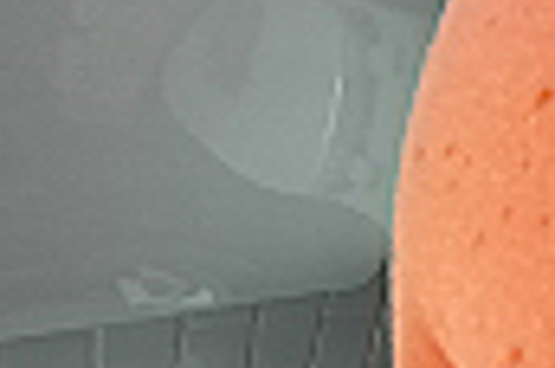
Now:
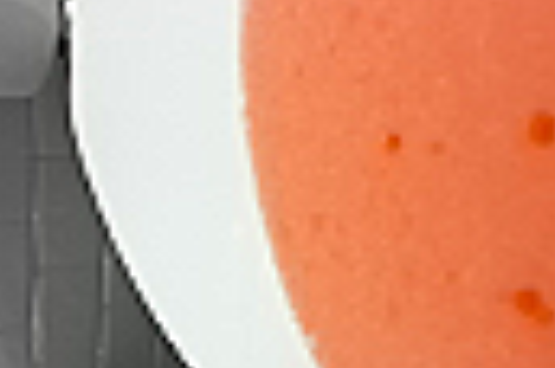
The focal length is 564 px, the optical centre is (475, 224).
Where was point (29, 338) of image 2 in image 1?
out of view
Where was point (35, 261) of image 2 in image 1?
out of view
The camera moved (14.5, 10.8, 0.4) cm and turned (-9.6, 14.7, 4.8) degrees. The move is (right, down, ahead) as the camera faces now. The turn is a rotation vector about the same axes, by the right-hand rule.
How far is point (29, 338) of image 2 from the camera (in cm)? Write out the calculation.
In image 1: out of view, so can't triangulate
Depth ≈ 73.6 cm
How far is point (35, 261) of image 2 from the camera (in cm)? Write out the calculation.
In image 1: out of view, so can't triangulate
Depth ≈ 69.7 cm
